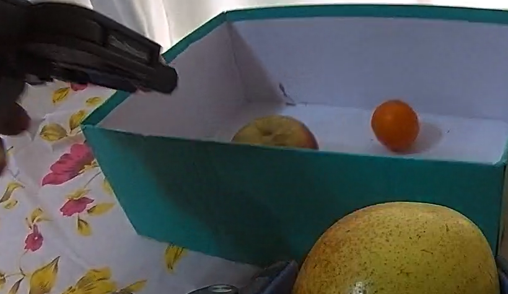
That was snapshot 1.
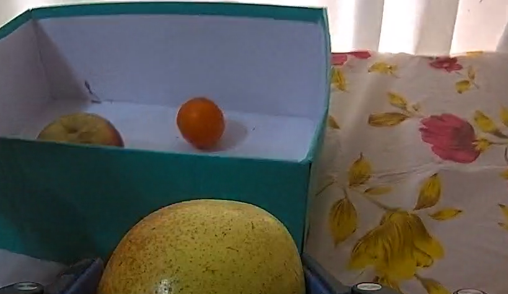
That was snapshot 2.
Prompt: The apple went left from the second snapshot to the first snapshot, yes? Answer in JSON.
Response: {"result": "no"}

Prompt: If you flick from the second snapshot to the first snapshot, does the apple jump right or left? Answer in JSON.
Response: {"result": "right"}

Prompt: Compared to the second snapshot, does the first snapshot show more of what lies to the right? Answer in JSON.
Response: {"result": "no"}

